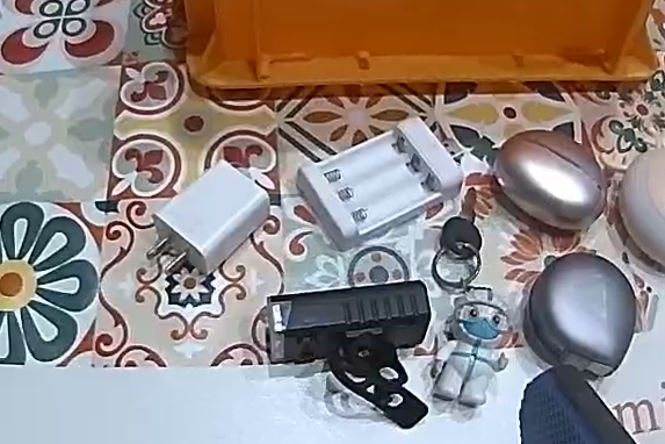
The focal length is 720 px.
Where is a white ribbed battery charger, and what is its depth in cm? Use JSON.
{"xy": [378, 179], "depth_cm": 36.7}
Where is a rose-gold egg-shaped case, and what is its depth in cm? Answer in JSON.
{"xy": [549, 176], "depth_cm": 33.5}
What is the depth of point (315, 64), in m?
0.403
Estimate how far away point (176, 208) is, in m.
0.345
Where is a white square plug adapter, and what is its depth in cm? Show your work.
Location: (212, 214)
Edge pixels: (176, 252), (252, 176)
Size in the image = √((252 − 176)² + (252 − 176)²) = 107 px
True size ≈ 5.3 cm
Distance = focal length × true size / size in the image = 720 × 5.3 / 107 = 35.7 cm
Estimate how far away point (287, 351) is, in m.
0.309
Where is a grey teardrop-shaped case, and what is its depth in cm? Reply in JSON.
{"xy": [580, 315], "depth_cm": 29.4}
